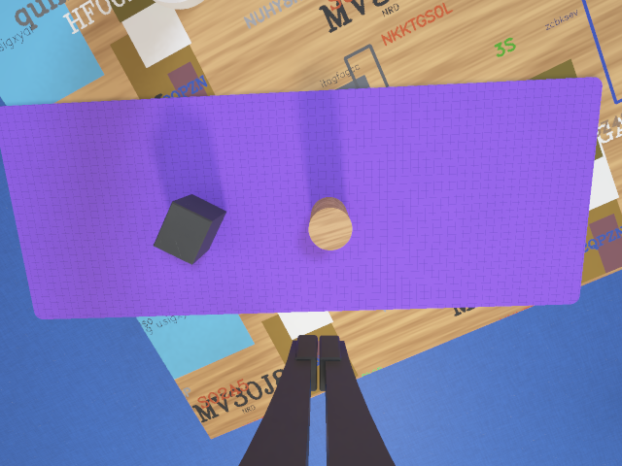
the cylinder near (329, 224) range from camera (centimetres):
36.7
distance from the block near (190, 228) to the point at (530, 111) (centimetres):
37.0
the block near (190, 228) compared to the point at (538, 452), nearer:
block near (190, 228)
